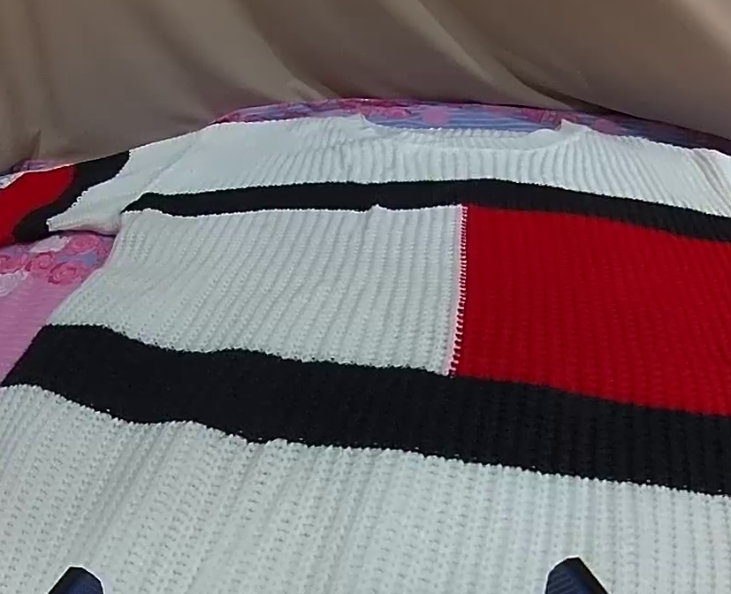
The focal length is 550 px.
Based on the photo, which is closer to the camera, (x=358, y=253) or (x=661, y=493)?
(x=661, y=493)

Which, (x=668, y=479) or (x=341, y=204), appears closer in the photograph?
(x=668, y=479)

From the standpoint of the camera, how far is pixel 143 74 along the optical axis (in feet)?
1.93

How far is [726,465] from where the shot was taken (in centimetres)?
18.0

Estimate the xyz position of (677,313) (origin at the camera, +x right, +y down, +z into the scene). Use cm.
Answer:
(16.3, 0.1, 25.5)

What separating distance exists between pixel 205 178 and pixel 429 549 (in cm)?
34.6

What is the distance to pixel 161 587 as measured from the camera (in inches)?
6.06

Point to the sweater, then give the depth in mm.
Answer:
(323, 399), 221 mm

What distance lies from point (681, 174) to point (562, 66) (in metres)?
0.20

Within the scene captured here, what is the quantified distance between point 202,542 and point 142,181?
350 millimetres

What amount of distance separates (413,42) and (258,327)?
0.43 meters

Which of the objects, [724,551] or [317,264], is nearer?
[724,551]

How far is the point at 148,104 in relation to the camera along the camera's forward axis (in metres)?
0.62

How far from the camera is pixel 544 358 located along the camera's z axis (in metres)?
0.23

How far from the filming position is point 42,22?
0.51m

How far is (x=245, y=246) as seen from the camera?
324 millimetres

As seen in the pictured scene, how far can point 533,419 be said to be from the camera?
8.14 inches

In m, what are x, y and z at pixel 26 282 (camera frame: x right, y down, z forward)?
(-0.254, -0.023, 0.361)
